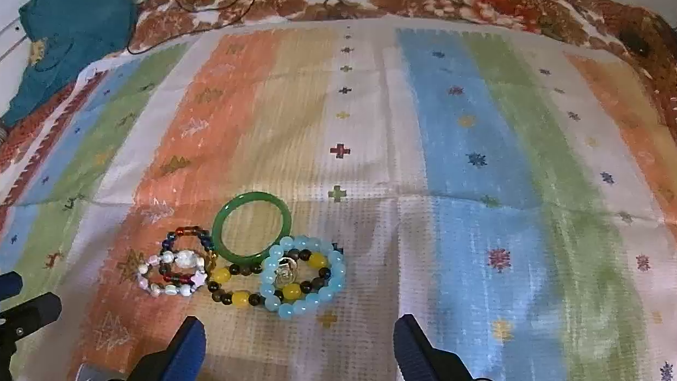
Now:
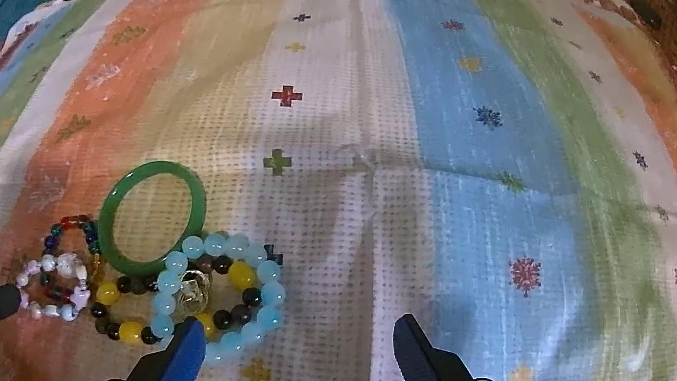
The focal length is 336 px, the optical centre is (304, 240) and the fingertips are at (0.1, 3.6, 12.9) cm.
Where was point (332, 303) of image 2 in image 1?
[374, 276]
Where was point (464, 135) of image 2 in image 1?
[458, 173]
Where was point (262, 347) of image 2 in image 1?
[331, 303]
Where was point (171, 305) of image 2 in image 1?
[273, 278]
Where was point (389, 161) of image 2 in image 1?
[407, 191]
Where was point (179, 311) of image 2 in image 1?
[276, 283]
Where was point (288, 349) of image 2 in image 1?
[347, 303]
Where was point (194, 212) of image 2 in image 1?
[284, 225]
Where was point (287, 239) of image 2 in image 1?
[345, 239]
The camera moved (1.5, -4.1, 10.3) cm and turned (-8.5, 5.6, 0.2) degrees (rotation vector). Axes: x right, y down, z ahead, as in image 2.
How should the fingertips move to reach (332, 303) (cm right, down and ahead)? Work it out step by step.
In image 1: (374, 276)
Lens distortion: small
With the camera's turn undone = (374, 276) rotated by (8.5, -5.6, -0.2) degrees = (340, 226)
Shift in y = 226 − 303 = -77 px
Pixels from centre = 226 − 240 = -14 px
Depth = (focal length × move down − pixels from centre × move ahead) / shift = (336 × (-4.1) − (-14) × 10.3) / (-77) = (-1377.6 − (-144.2)) / (-77) = -1233.4 / (-77) = 16.0 cm
Right of the camera = (x − centre x) × depth / focal length = (332 − 304) × 16.0 / 336 = 1.3 cm
Down from the camera = (y − centre y) × depth / focal length = (303 − 240) × 16.0 / 336 = 3.0 cm
From the fingertips = (right, down, depth) − fingertips = (1.3, 3.0, 16.0) − (0.1, 3.6, 12.9) = (1.2, -0.6, 3.1) cm
Between the fingers? no
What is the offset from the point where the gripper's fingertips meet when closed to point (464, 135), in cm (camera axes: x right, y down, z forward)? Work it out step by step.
In image 1: (458, 173)
Lens distortion: large, but it mostly cancels out here
With the camera's turn undone = (458, 173) rotated by (8.5, -5.6, -0.2) degrees = (425, 122)
Shift in x = 425 − 464 = -39 px
Pixels from centre = 425 − 304 = 121 px
Depth = (focal length × move right − pixels from centre × move ahead) / shift = (336 × 1.5 − 121 × 10.3) / (-39) = (504 − 1246.3) / (-39) = -742.3 / (-39) = 19.0 cm
Right of the camera ≈ 10.2 cm
Down from the camera ≈ -6.8 cm
From the fingertips = (right, down, depth) − fingertips = (10.2, -6.8, 19.0) − (0.1, 3.6, 12.9) = (10.1, -10.4, 6.1) cm
Between the fingers? no
